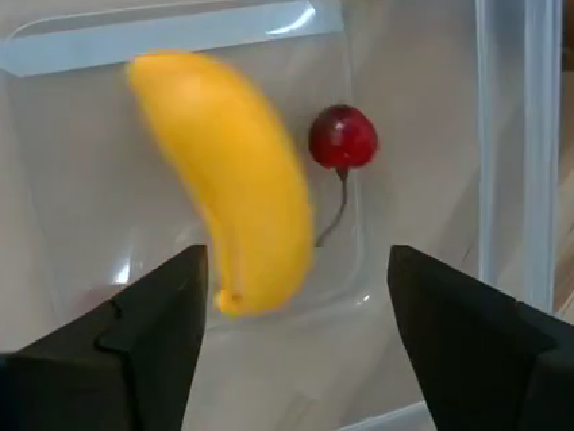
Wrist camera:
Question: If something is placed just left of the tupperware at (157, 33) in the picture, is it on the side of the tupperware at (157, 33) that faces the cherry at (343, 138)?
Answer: no

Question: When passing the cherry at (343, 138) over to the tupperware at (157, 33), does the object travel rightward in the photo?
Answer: no

